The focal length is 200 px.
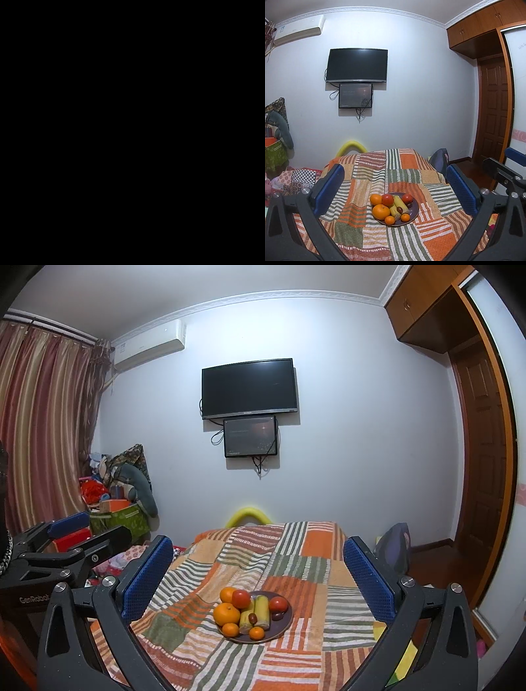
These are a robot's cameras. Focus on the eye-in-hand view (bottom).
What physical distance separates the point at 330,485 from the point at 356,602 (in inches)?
45.10

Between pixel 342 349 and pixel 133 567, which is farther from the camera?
pixel 342 349

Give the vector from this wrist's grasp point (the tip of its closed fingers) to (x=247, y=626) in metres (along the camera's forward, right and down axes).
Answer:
(0.245, -0.022, 0.290)

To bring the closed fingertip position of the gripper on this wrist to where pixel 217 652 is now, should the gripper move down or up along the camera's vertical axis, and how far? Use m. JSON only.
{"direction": "down", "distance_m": 0.325}

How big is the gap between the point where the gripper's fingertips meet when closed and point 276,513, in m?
1.480

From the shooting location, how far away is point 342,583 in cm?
55.9

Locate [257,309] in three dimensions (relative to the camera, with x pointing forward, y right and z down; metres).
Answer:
(1.346, -0.002, -1.569)

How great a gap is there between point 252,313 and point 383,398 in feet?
4.470

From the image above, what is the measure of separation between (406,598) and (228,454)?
148.4 centimetres

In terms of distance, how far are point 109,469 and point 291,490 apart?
5.391 ft

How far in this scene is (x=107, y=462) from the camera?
154.0 cm

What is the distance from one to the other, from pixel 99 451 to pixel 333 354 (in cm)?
252.5

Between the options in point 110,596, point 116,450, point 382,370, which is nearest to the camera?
point 110,596

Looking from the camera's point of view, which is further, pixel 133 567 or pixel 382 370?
pixel 382 370

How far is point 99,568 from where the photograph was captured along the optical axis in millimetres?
805

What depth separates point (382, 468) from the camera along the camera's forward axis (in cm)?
141.3

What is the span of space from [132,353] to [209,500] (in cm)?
167.4

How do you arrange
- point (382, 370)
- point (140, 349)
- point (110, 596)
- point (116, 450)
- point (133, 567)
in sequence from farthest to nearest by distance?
point (116, 450), point (140, 349), point (382, 370), point (133, 567), point (110, 596)

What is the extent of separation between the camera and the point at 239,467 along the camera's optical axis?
157.6cm

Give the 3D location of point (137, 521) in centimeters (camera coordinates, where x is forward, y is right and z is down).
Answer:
(154.7, -105.9, 34.7)

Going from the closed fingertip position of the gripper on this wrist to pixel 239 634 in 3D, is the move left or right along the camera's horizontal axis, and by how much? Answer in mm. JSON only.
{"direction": "left", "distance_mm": 42}

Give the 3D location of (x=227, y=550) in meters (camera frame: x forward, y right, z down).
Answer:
(0.746, -0.112, 0.262)

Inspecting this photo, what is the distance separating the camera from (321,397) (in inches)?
55.42

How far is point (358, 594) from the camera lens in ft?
1.529

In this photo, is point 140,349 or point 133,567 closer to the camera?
point 133,567

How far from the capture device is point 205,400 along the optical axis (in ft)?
4.770

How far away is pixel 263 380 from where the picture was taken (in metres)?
1.378
